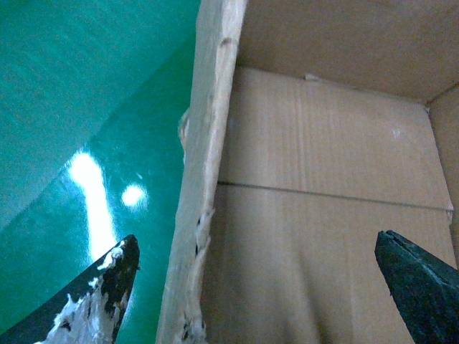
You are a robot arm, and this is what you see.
The lateral correction needed for the box at column 332, row 161 is to the right.
The along-axis distance from the fingertips to the box at column 332, row 161 works out to 0.208 metres.
